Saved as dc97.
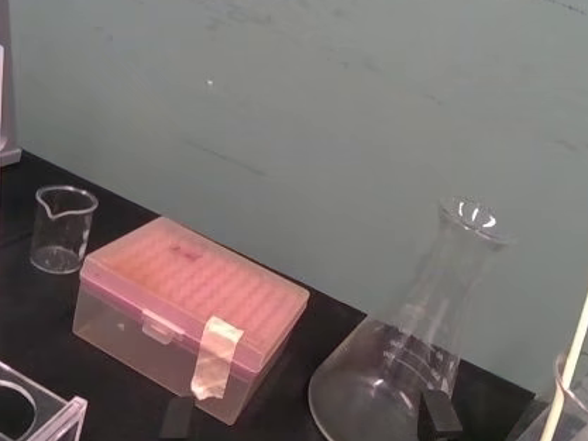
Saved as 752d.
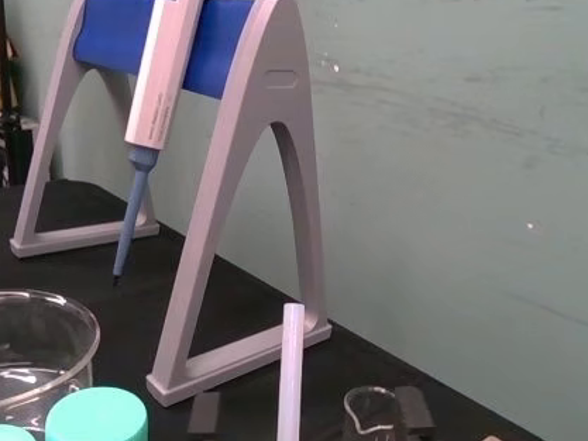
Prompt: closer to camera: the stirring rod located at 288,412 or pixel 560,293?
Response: The stirring rod located at 288,412.

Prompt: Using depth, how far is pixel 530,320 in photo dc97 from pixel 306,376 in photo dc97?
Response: About 0.429m.

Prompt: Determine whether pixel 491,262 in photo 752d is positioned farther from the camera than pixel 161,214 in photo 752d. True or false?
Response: False.

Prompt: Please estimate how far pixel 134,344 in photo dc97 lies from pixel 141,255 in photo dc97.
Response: About 0.051m.

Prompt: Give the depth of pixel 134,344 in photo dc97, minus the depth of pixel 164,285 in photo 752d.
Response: -0.225m.

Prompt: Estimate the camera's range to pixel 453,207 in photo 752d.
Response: About 0.700m.

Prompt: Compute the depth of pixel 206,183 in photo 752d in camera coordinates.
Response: About 0.361m.

